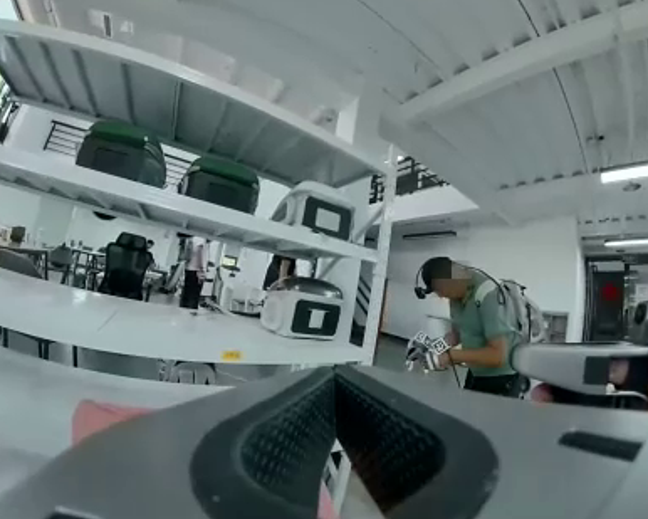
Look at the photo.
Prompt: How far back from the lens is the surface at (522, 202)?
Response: The camera is 272 centimetres from the surface at (522, 202).

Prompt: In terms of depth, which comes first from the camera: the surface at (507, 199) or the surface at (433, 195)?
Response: The surface at (507, 199), I think.

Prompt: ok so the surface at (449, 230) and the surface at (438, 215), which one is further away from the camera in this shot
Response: The surface at (449, 230) is further away.

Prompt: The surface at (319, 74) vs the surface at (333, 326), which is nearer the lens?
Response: The surface at (333, 326) is the nearer one.

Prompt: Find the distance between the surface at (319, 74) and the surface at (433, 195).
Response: Looks like 280 centimetres.

